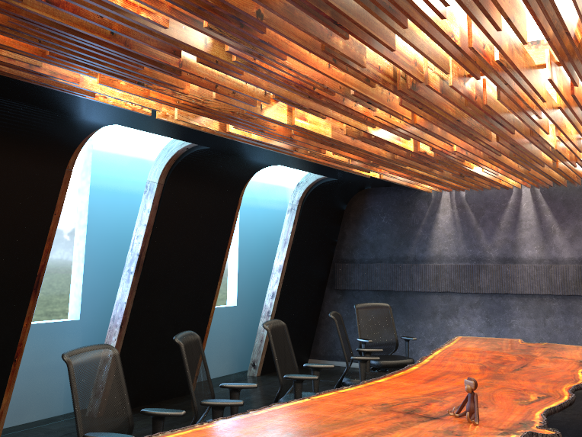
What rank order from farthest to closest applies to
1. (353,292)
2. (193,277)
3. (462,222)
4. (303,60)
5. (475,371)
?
1. (353,292)
2. (462,222)
3. (193,277)
4. (475,371)
5. (303,60)

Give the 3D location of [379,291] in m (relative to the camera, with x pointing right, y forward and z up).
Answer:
(1.53, 11.75, -1.24)

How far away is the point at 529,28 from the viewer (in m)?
5.05

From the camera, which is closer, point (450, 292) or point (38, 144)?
point (38, 144)

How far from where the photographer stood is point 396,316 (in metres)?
11.6

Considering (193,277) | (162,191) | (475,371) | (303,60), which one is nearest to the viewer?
(303,60)

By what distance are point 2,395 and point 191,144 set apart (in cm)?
313

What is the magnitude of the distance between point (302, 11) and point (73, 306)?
6.45 meters

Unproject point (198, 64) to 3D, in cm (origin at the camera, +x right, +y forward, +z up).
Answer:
(-60, 425, 99)

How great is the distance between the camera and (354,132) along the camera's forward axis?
20.6 ft

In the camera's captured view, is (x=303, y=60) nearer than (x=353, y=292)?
Yes

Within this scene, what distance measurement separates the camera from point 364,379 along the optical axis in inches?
277

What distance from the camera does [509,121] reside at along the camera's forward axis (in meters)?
5.52

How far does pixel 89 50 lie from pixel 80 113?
234 cm

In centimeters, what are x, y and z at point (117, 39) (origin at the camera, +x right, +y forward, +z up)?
(-96, 363, 99)

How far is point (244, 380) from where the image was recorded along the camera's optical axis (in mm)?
10544

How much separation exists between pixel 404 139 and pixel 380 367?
10.1 feet

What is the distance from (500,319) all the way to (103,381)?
7764mm

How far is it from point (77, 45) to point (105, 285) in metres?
5.61

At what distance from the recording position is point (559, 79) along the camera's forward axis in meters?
4.48

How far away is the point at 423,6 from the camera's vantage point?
3.08 meters

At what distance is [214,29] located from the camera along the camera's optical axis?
3.36 metres

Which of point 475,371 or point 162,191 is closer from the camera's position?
point 475,371
